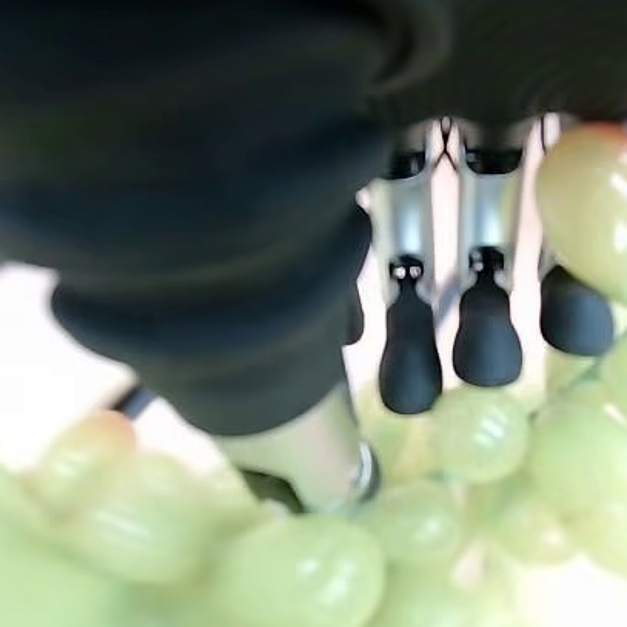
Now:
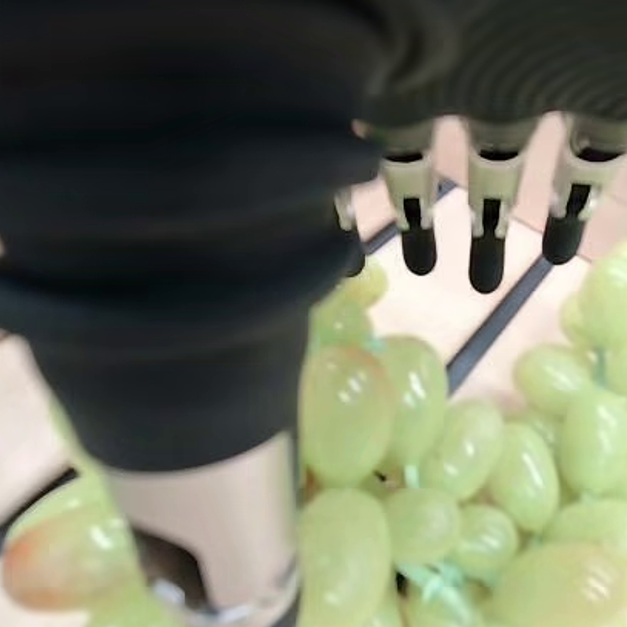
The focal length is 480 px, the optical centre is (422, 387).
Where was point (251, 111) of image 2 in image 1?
on the gripper
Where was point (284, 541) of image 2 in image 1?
on the gripper
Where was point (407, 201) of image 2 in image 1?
on the gripper
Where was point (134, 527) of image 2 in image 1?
on the gripper
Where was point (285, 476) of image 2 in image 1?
on the gripper
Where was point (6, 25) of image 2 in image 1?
on the gripper
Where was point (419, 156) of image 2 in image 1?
on the gripper
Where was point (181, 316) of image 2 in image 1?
on the gripper
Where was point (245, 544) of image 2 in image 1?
on the gripper
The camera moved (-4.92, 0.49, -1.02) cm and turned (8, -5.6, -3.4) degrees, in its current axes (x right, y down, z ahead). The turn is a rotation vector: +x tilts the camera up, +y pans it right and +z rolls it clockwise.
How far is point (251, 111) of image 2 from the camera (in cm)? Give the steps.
Same point in image 1: it moves with the camera, so can't triangulate
Depth ≈ 4.2 cm
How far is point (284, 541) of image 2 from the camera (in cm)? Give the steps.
Same point in image 1: it moves with the camera, so can't triangulate
Depth ≈ 7.0 cm
